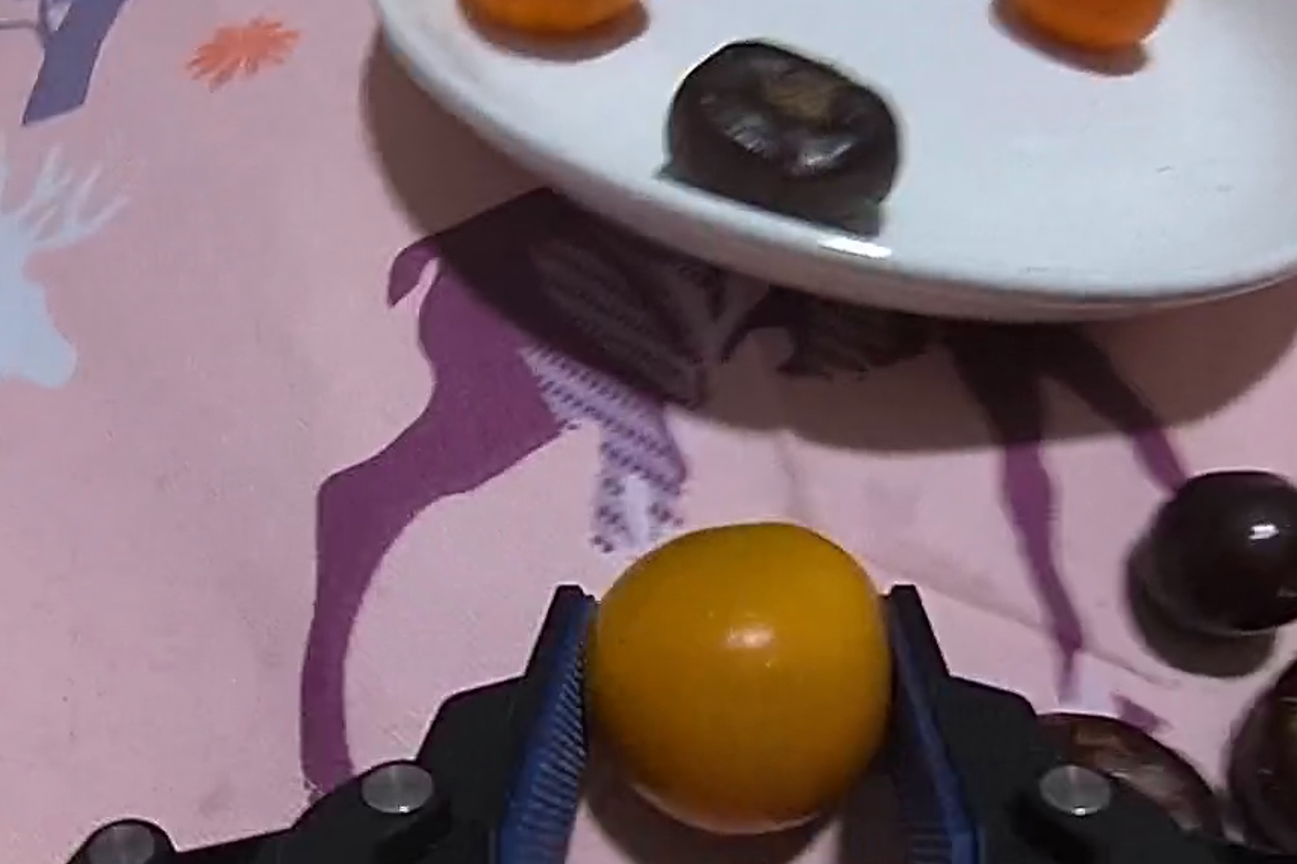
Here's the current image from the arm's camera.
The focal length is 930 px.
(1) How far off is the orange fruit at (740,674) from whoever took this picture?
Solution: 98 mm
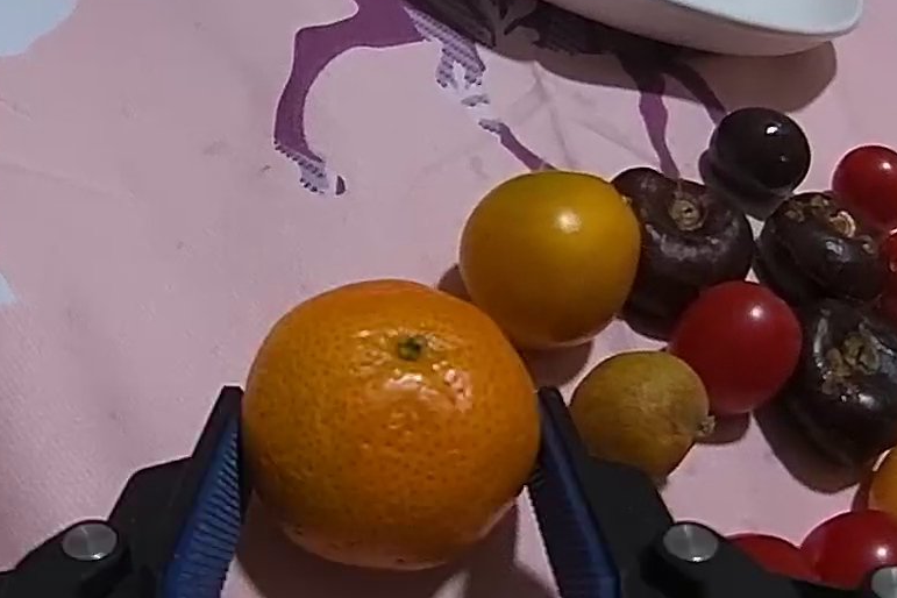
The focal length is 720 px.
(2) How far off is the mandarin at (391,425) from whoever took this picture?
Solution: 95 mm
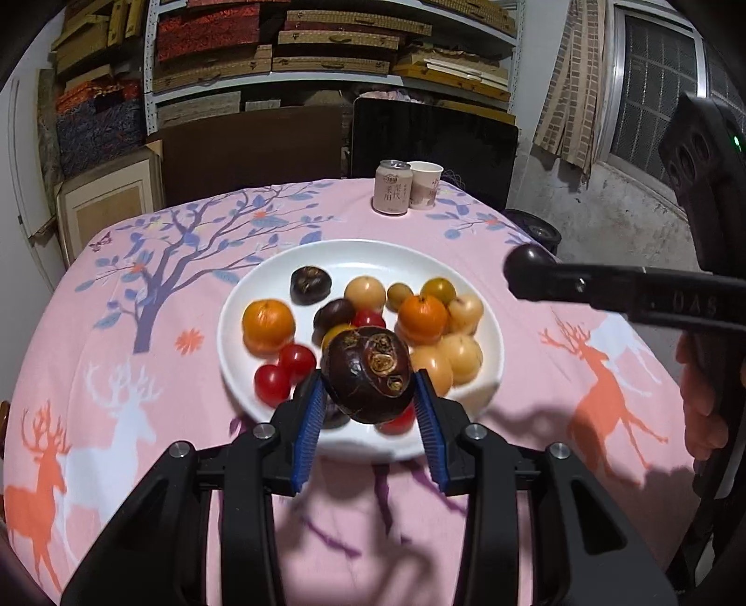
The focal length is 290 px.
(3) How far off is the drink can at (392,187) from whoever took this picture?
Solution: 459 mm
